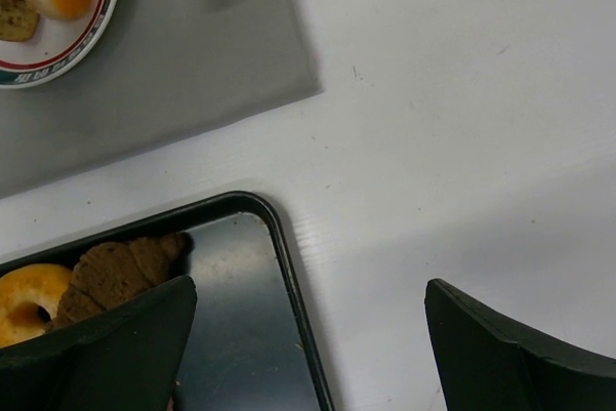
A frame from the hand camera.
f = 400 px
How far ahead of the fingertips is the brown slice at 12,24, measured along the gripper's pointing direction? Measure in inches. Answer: 11.2
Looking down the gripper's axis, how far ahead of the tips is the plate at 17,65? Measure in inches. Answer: 10.5
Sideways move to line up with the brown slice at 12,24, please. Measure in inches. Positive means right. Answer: -10.6
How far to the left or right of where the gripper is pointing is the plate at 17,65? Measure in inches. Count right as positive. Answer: -10.8
